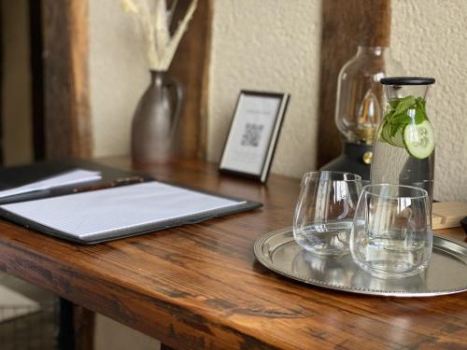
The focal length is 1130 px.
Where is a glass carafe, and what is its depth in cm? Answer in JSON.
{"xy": [404, 136], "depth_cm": 164.9}
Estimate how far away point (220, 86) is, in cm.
235.8
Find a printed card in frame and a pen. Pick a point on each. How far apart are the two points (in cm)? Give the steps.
Printed card in frame: pixel (254, 133), depth: about 219.6 cm
Pen: pixel (111, 184), depth: about 204.3 cm
Offset in the image plane: about 27.8 cm
Depth offset = 219.6 - 204.3 = 15.3 cm
Straight-line distance = sqrt(offset in the image plane^2 + depth offset^2) = sqrt(27.8^2 + 15.3^2) = 31.7 cm
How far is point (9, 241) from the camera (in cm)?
171.2
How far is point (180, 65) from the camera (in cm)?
241.2
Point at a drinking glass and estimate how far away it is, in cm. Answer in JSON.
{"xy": [392, 231], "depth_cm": 150.1}
